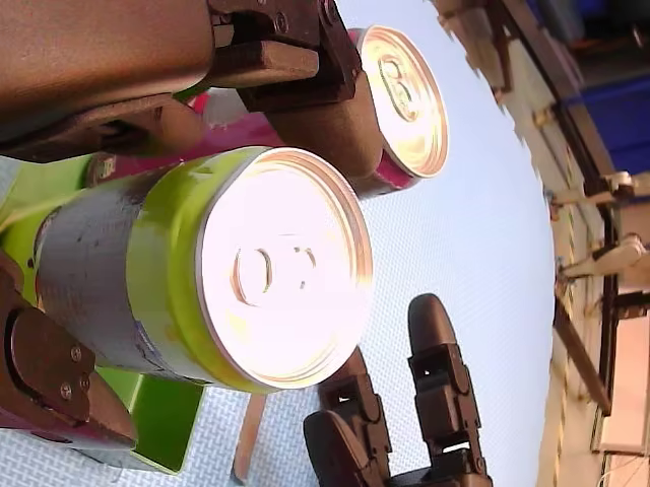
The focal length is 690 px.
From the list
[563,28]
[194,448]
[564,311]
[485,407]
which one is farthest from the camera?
[564,311]

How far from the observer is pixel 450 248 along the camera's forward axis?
1.744ft

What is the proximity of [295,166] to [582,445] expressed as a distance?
253.8cm

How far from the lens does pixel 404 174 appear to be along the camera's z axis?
0.206 m

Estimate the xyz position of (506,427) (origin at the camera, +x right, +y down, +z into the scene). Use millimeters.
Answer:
(209, 137, 585)

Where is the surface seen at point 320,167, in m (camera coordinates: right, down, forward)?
(0.009, -0.025, 0.153)

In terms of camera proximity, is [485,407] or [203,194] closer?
[203,194]

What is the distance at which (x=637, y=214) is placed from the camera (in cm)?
300.9

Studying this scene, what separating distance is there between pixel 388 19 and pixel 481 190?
18.2 centimetres

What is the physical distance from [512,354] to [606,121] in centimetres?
254.4

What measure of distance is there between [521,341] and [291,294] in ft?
1.802

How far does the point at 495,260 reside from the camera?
1.977ft

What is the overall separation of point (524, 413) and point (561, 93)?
243.7 centimetres

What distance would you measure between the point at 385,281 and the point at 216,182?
32.5 centimetres

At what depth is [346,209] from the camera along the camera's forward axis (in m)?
0.161

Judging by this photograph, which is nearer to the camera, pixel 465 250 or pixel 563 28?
pixel 465 250

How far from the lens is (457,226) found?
1.795 ft

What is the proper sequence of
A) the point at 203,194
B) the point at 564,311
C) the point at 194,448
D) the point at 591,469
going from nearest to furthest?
the point at 203,194 < the point at 194,448 < the point at 564,311 < the point at 591,469

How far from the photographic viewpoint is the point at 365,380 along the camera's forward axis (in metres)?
0.388

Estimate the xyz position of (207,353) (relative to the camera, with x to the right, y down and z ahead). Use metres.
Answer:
(-0.014, 0.014, 0.132)

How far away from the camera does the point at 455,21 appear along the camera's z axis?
1.944m

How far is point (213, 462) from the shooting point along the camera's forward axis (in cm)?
31.9

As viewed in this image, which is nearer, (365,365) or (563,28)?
(365,365)
